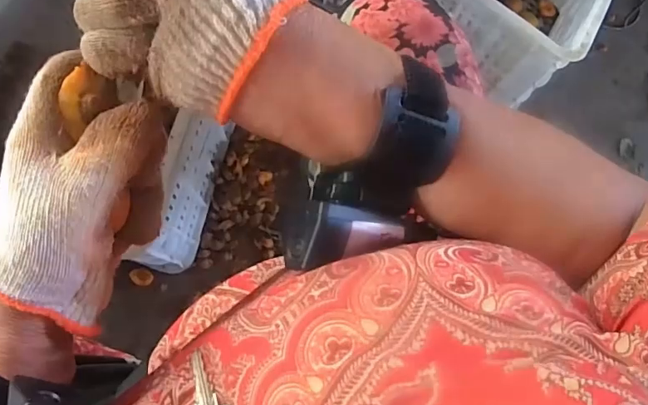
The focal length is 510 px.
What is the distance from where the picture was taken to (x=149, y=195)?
0.782 ft

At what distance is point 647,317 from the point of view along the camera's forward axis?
0.562 feet

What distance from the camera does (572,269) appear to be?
0.722 feet

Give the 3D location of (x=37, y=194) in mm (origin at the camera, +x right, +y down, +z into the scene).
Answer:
(-117, -5, 186)

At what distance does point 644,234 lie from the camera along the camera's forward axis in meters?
0.208

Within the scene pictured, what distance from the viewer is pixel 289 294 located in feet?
0.659

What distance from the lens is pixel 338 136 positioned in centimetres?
20.5

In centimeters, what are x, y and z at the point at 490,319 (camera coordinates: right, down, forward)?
(5.6, 3.8, 16.0)

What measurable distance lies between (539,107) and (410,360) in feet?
2.957

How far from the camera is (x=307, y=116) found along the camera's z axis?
20.2cm

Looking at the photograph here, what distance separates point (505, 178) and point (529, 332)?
0.256 ft

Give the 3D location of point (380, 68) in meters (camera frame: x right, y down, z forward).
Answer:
(0.023, -0.053, 0.197)

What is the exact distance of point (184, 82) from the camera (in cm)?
19.6

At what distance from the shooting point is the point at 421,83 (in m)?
0.201
